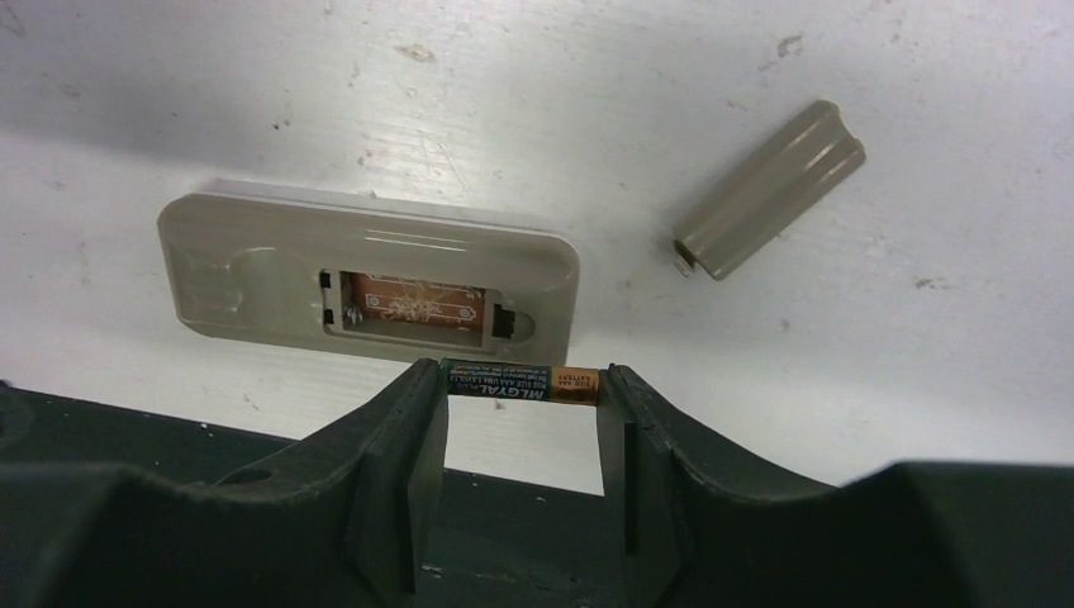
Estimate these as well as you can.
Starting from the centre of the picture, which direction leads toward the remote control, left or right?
left
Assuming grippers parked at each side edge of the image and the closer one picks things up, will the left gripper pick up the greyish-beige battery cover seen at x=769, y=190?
no
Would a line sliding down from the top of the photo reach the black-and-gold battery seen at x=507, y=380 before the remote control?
no
